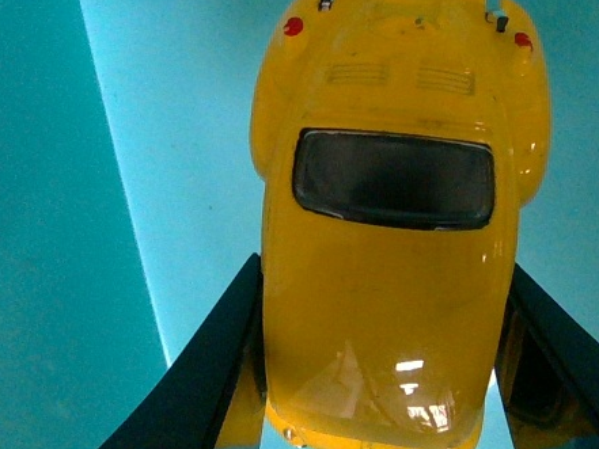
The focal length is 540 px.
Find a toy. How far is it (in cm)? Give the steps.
Location: (398, 132)
Opposite edges: (264, 212), (518, 212)
Span in pixels = 518 - 264 = 254 px
Physical span: about 3.5 cm
Distance = focal length * physical span / span in pixels = 540 * 3.5 / 254 = 7.4 cm
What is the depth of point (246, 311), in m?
0.077
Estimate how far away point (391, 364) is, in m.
0.075
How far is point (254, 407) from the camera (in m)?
0.079
